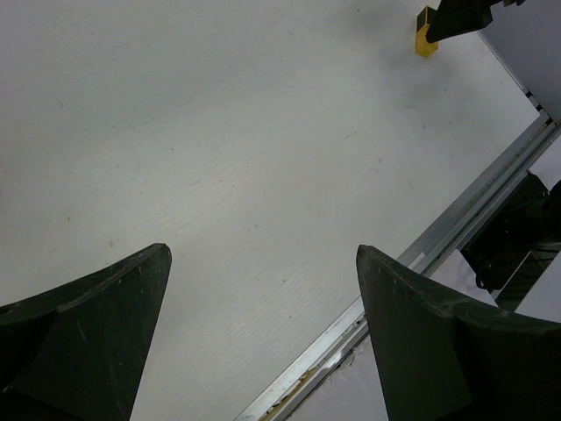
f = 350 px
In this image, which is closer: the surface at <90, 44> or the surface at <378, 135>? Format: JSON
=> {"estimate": "surface at <90, 44>"}
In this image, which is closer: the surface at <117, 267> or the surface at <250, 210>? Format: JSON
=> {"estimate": "surface at <117, 267>"}
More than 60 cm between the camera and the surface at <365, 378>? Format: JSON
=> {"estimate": false}
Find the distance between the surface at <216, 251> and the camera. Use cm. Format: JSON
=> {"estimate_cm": 35}
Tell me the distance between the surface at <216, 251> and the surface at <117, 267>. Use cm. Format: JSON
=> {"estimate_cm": 24}
